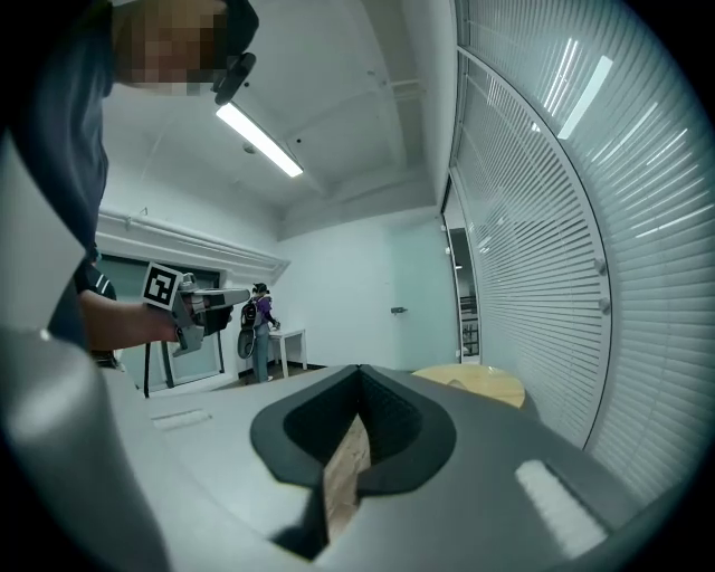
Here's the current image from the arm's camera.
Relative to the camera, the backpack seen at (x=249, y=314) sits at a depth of 2.17m.
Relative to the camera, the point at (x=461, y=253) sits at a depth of 2.56m.
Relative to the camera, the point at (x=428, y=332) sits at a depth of 2.17m.
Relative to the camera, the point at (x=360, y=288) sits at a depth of 2.56m.
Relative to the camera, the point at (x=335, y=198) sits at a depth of 2.87m.
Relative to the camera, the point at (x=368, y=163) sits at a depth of 2.50m.
